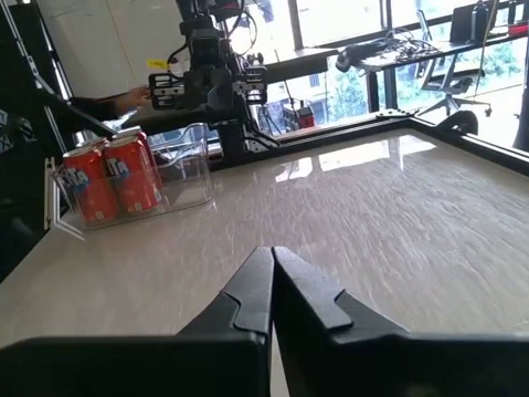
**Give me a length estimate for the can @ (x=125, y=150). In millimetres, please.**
124

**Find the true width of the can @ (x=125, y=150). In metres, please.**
0.056

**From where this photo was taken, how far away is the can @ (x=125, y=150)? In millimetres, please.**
577

